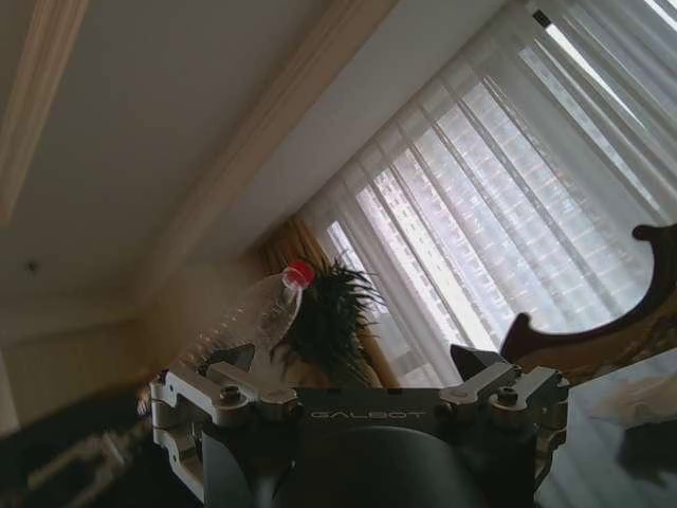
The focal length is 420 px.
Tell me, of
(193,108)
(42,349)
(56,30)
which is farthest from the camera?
(42,349)

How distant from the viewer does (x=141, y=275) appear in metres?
3.072

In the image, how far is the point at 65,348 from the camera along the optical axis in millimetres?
2863

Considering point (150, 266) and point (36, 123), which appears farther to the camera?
point (150, 266)

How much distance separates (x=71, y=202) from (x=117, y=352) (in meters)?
1.406

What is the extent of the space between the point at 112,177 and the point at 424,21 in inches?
67.32

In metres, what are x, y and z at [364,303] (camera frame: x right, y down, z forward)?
(0.179, 0.277, 2.466)

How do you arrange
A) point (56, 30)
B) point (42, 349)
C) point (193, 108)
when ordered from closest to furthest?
point (56, 30) → point (193, 108) → point (42, 349)

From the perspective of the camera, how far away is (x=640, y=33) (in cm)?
192.8

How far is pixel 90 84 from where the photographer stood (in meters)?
1.612

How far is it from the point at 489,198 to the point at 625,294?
32.64 inches

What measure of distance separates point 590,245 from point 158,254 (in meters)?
2.669

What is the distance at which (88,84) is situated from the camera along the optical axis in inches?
63.27

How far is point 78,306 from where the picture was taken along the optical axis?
116.57 inches

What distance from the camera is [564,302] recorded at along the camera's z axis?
2158 millimetres

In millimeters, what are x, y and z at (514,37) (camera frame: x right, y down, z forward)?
(987, -1201, 2249)

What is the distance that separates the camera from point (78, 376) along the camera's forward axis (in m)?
2.832

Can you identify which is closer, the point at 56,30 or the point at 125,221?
the point at 56,30

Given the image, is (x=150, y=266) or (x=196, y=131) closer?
(x=196, y=131)

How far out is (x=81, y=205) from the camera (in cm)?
217.5

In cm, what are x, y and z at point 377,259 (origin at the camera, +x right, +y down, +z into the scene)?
(29.5, 2.2, 286.2)

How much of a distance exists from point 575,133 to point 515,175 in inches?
13.47

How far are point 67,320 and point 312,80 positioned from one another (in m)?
2.361
